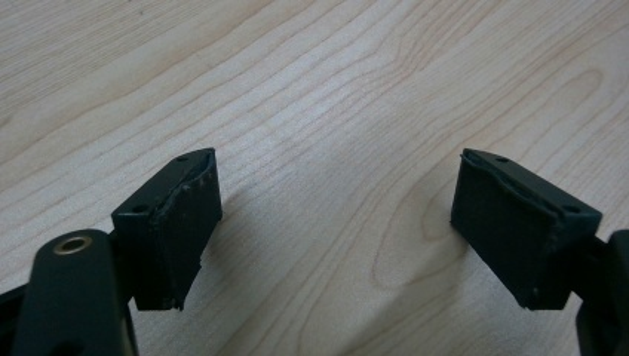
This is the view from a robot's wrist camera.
Input: Quick one: depth of pixel (410, 80)? Answer in cm. Tell me briefly.
Output: Maybe 12.5 centimetres.
Input: the depth at pixel (157, 39)? Answer in cm. Tell me briefly.
Output: Somewhere near 13.4 centimetres.
Input: Which is the more distant of pixel (171, 275) and pixel (282, 331)? Tell me briefly.
Output: Pixel (282, 331), by depth.
Input: Checking: how far is pixel (193, 156) from my camera right now? Answer in cm. Tell me briefly.
Output: Looks like 8.4 centimetres.
Input: Looking at this photo, what's the depth of pixel (356, 224)? Answer in cm. Answer in a sentence.
Output: It's roughly 10.1 centimetres from the lens.
Input: What's the depth of pixel (292, 110) in this frame? Answer in cm. Tell me briefly.
Output: Around 11.9 centimetres.
